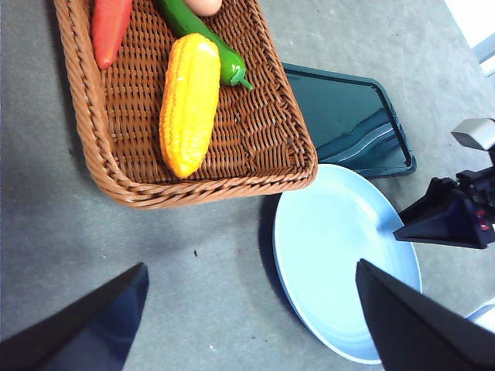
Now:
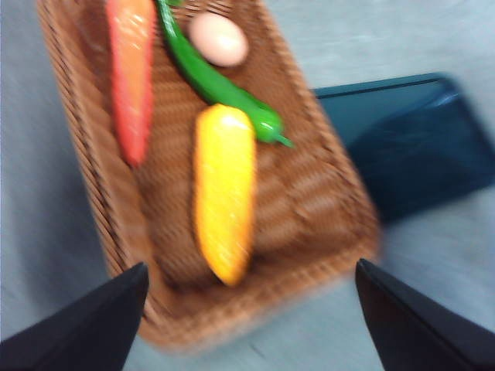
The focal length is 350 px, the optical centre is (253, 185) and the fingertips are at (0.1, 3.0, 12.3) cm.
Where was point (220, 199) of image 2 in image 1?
[188, 107]
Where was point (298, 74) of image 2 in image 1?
[266, 32]
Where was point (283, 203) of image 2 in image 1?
[236, 140]
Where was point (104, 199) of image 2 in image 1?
[82, 74]
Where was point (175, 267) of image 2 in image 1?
[132, 168]
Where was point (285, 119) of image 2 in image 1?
[250, 68]
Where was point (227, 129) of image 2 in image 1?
[201, 53]
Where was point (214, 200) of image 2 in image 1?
[183, 107]
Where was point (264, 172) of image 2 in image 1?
[223, 111]
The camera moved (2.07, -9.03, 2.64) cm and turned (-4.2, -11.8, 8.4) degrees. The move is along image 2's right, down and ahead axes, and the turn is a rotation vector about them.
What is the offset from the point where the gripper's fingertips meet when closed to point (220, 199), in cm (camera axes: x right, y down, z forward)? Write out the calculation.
Match in image 1: (188, 107)
Lens distortion: small
With the camera's turn undone = (188, 107) rotated by (4.2, 11.8, -8.4) degrees = (248, 87)
Parallax in y = 87 - 199 = -112 px
Pixels from centre = 87 - 185 = -98 px
Depth = (focal length · move down - pixels from centre · move ahead) / parallax = (350 · (-9.03) - (-98) · 2.64) / (-112) = (-3160.5 - (-258.72)) / (-112) = -2901.78 / (-112) = 25.9 cm
Right of the camera = (x - centre x) · depth / focal length = (220 - 253) · 25.9 / 350 = -2.4 cm
Down from the camera = (y - centre y) · depth / focal length = (199 - 185) · 25.9 / 350 = 1.0 cm
Offset = (right, down, depth) - fingertips = (-2.4, 1.0, 25.9) - (0.1, 3.0, 12.3) = (-2.5, -2.0, 13.6) cm
Between the fingers? no
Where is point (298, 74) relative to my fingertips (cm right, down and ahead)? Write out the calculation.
Match in image 1: (266, 32)
Lens distortion: small
With the camera's turn undone = (266, 32) rotated by (4.2, 11.8, -8.4) degrees = (315, -9)
Parallax in y = -9 - 74 = -83 px
Pixels from centre = -9 - 185 = -194 px
Depth = (focal length · move down - pixels from centre · move ahead) / parallax = (350 · (-9.03) - (-194) · 2.64) / (-83) = (-3160.5 - (-512.16)) / (-83) = -2648.34 / (-83) = 31.9 cm
Right of the camera = (x - centre x) · depth / focal length = (298 - 253) · 31.9 / 350 = 4.1 cm
Down from the camera = (y - centre y) · depth / focal length = (74 - 185) · 31.9 / 350 = -10.1 cm
Offset = (right, down, depth) - fingertips = (4.1, -10.1, 31.9) - (0.1, 3.0, 12.3) = (4.0, -13.1, 19.6) cm
Between the fingers? no
